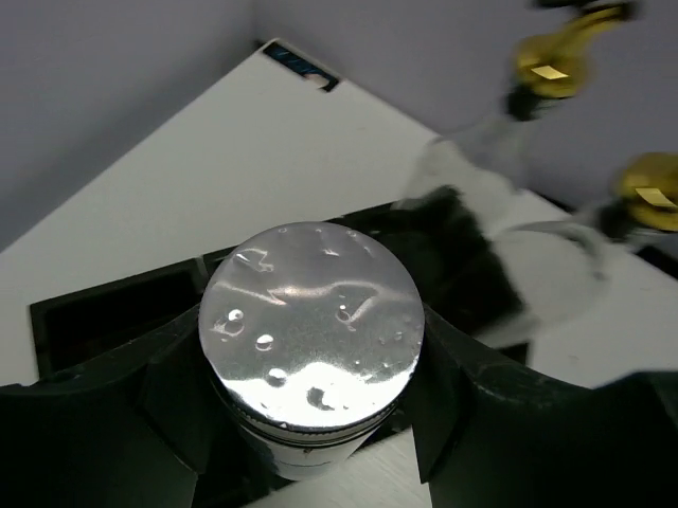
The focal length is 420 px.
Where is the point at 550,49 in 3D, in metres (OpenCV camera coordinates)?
(0.094, -0.090, 0.177)

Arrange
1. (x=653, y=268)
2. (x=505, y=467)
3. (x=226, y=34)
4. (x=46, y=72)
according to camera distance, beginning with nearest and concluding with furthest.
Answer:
(x=505, y=467) → (x=46, y=72) → (x=653, y=268) → (x=226, y=34)

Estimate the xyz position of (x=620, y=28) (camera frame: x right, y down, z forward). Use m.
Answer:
(0.260, -0.207, 0.370)

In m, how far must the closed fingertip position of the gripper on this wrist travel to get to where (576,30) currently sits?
0.152

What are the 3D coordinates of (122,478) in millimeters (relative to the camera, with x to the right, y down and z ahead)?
(-37, 40, 74)

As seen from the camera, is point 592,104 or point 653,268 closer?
point 592,104

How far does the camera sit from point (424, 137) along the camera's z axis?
0.541 meters

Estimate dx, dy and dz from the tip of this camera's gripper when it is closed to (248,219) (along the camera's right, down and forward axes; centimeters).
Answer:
(-8.3, -5.8, 29.7)

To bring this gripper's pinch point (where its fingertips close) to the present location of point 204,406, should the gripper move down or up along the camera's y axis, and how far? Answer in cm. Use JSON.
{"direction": "down", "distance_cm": 2.5}

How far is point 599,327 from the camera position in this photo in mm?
458

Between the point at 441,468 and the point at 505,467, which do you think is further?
the point at 441,468

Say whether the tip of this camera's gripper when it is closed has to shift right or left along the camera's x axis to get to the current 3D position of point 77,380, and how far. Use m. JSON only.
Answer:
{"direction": "left", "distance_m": 0.039}

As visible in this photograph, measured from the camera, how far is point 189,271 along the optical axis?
12.78 inches

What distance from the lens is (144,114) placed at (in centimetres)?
50.4

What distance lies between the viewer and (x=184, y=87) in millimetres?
543

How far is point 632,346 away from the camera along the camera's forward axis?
455 mm

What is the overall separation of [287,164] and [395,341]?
0.416 metres

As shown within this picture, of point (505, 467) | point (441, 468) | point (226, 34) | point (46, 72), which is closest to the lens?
point (505, 467)

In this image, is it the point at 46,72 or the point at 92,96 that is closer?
the point at 46,72

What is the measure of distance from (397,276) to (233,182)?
0.388 metres

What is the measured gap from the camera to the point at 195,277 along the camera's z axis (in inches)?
12.76

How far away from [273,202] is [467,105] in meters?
0.257

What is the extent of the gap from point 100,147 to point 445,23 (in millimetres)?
404

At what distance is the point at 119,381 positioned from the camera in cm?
7.3

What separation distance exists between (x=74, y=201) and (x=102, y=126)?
9.7 cm

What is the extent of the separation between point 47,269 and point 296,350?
39.0 cm

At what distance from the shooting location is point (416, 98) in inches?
20.22
